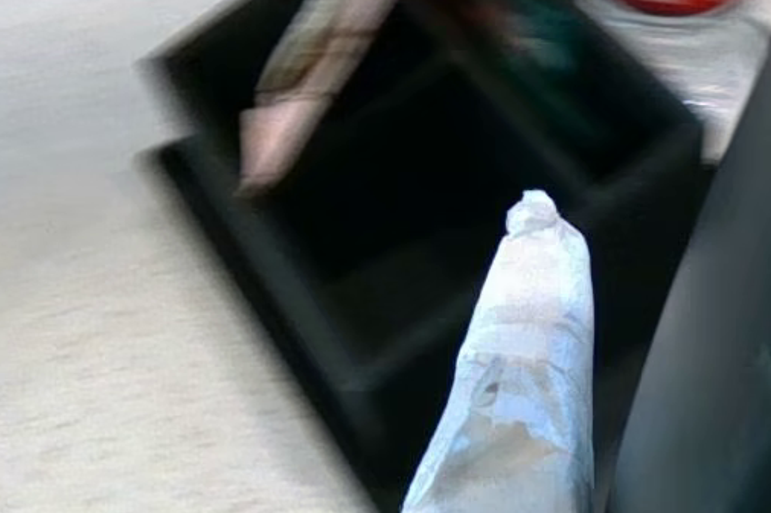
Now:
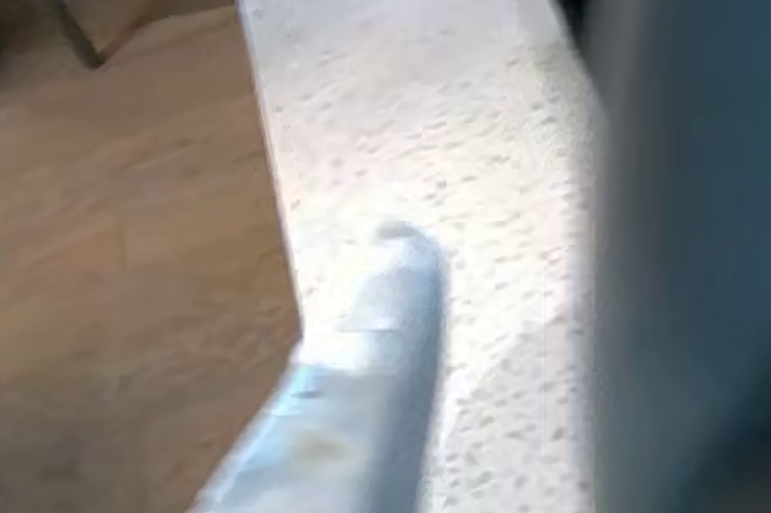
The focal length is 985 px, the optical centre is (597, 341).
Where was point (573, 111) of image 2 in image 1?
[184, 261]
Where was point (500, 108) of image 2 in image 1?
[113, 270]
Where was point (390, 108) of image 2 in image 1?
[11, 288]
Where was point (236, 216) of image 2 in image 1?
out of view
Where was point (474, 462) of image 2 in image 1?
out of view
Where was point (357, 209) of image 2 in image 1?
out of view
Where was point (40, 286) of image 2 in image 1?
out of view
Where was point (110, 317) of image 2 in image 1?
out of view
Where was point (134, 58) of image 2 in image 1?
out of view
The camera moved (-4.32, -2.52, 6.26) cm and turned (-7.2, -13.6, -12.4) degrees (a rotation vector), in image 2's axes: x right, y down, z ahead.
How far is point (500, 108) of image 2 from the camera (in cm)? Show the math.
In image 1: (113, 270)
Lens distortion: small
With the camera's turn undone = (113, 270) rotated by (7.2, 13.6, 12.4) degrees = (406, 82)
Parallax in x = 406 − 500 = -94 px
Pixels from centre = 406 − 597 = -191 px
Depth = (focal length × move right − pixels from centre × move ahead) ÷ parallax = (985 × (-4.32) − (-191) × 6.26) ÷ (-94) = (-4255.2 − (-1195.66)) ÷ (-94) = -3059.54 ÷ (-94) = 32.5 cm
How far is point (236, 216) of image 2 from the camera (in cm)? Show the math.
In image 1: out of view, so can't triangulate
Estimated depth ≈ 127.5 cm
